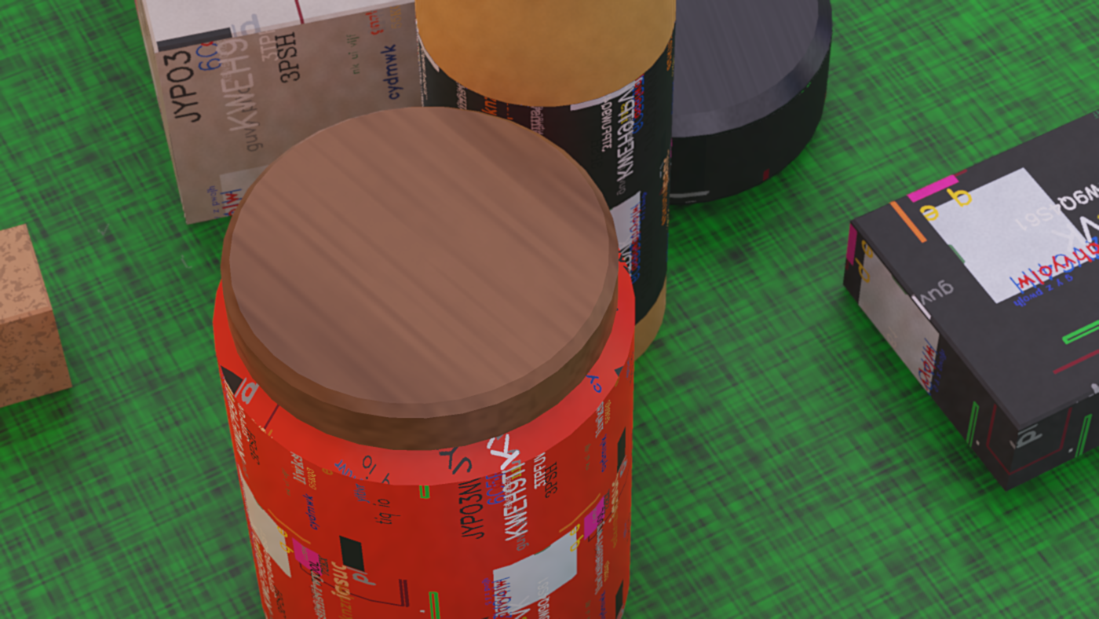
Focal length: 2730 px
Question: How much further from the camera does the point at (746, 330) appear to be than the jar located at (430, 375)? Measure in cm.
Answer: ~16.4 cm

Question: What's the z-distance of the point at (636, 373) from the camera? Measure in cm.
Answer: ~68.4 cm

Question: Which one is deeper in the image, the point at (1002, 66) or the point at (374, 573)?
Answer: the point at (1002, 66)

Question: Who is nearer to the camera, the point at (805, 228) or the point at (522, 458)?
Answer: the point at (522, 458)

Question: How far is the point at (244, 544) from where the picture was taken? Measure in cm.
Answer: ~65.5 cm

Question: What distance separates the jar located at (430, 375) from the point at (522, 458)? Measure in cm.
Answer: ~2.7 cm

